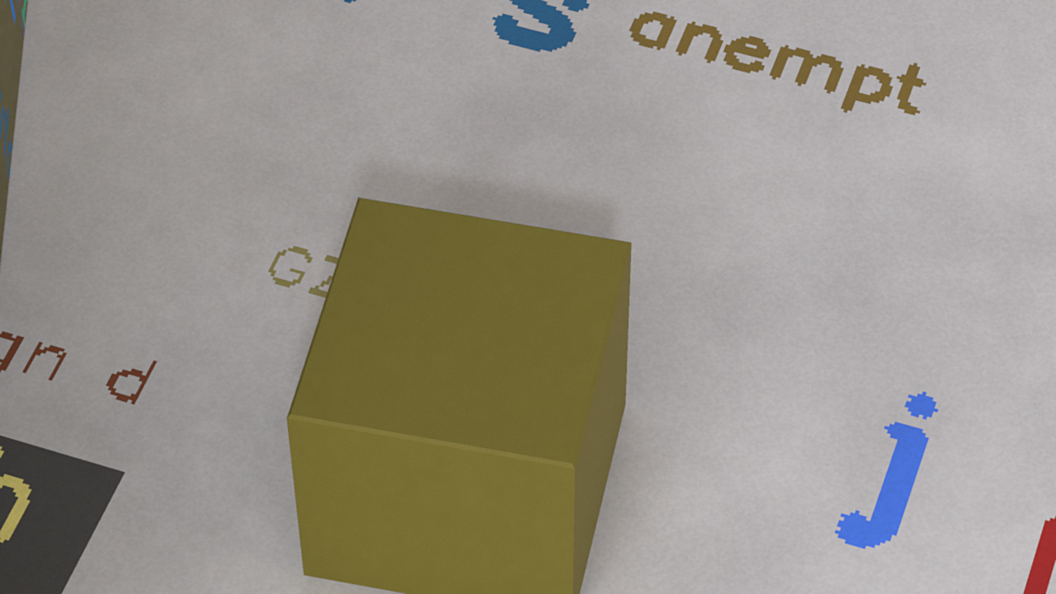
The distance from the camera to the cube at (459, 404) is 46.6 centimeters.
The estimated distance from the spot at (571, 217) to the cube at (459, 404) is 8.7 centimeters.
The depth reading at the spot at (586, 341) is 47.3 centimeters.
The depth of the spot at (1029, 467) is 51.2 centimeters.
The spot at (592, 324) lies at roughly 47.5 centimeters from the camera.
